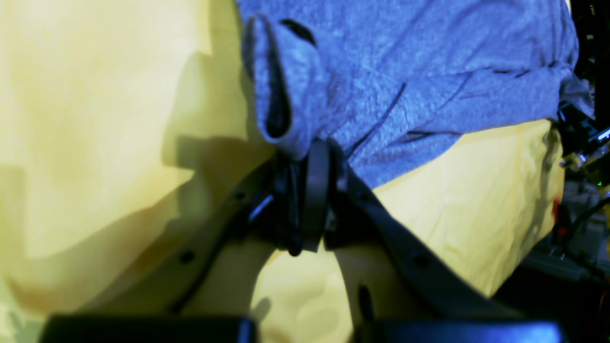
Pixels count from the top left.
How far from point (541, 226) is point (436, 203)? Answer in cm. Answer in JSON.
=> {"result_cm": 48}
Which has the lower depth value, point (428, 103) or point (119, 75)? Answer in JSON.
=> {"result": "point (119, 75)"}
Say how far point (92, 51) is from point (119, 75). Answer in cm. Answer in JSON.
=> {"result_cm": 1}
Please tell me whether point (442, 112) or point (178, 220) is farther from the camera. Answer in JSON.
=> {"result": "point (442, 112)"}
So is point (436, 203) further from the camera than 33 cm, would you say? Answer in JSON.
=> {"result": false}
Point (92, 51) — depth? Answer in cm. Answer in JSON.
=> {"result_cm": 9}
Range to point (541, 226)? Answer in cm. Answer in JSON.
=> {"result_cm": 55}
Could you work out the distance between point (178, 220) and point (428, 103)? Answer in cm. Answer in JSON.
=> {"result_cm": 18}
